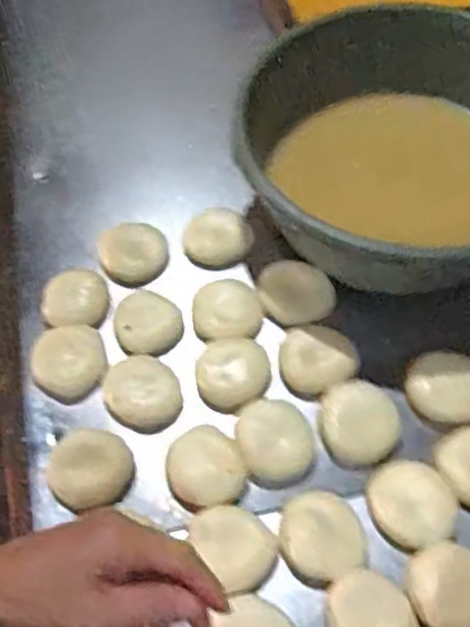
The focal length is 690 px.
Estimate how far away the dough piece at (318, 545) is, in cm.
49.9
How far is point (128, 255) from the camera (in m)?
0.639
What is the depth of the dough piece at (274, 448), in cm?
54.6
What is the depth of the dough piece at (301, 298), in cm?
61.3
